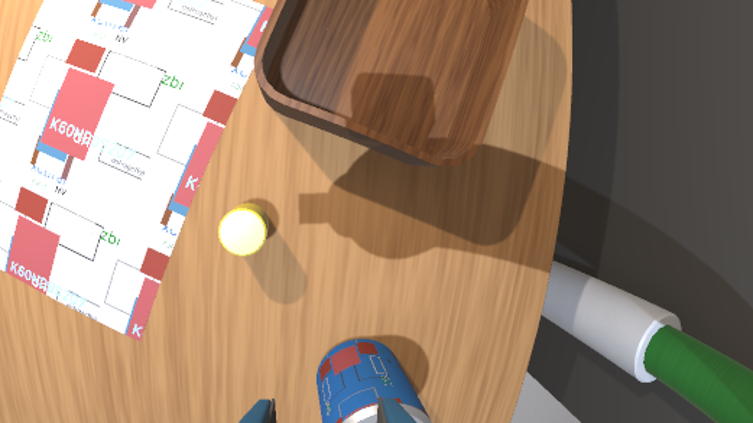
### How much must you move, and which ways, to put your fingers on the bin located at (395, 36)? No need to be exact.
Should be 6 cm to the right, 17 cm up and 24 cm forward.

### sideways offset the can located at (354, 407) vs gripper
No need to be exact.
2 cm to the right, roughly.

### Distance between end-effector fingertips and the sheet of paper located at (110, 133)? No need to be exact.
roughly 29 cm

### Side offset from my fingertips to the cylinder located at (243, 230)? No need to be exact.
Roughly 5 cm to the left.

